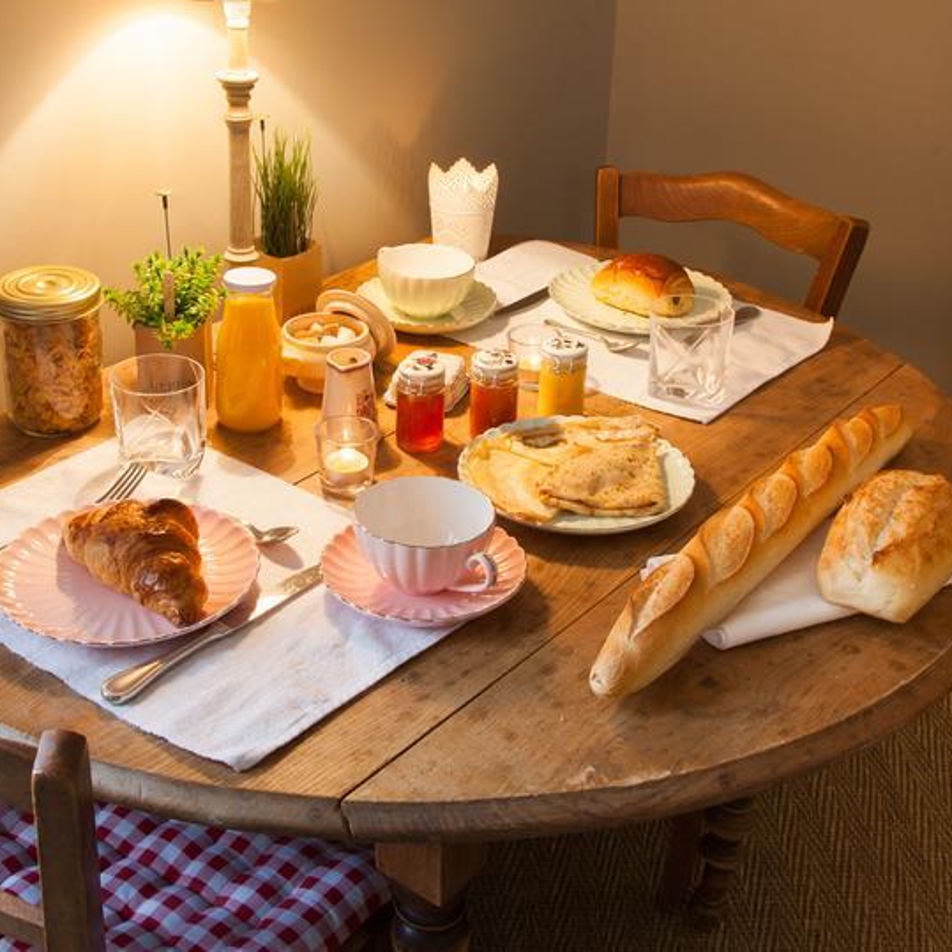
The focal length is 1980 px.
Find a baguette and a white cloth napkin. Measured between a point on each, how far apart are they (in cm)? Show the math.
Baguette: pixel (740, 550), depth ≈ 154.7 cm
White cloth napkin: pixel (221, 675), depth ≈ 146.4 cm
Offset in the image plane ≈ 40.5 cm
Depth offset = 154.7 - 146.4 = 8.3 cm
Distance = √(offset in the image plane² + depth offset²) = √(40.5² + 8.3²) = 41.3 cm
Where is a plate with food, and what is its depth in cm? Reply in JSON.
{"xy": [124, 573], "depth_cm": 151.9}
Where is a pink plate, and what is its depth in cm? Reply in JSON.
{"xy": [105, 608], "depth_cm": 152.3}
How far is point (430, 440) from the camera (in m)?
1.80
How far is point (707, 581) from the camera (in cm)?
150.6
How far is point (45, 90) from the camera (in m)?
1.87
